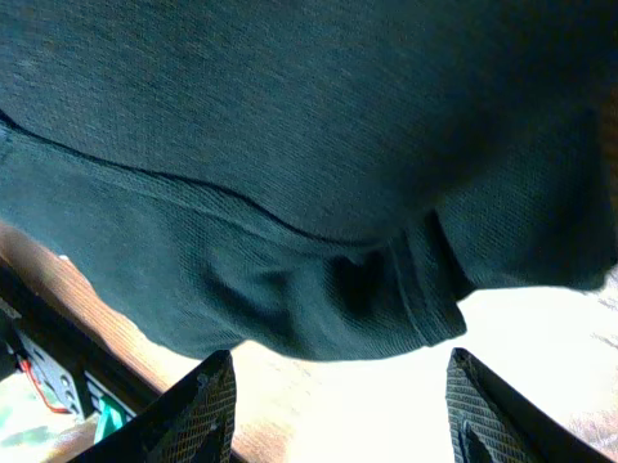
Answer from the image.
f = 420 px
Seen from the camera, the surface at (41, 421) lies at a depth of 364 millimeters.
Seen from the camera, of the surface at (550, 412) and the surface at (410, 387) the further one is the surface at (410, 387).
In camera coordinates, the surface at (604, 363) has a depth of 111 millimeters.
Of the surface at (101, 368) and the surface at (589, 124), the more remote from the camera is the surface at (101, 368).
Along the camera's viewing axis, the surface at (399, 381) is 162 millimeters out.
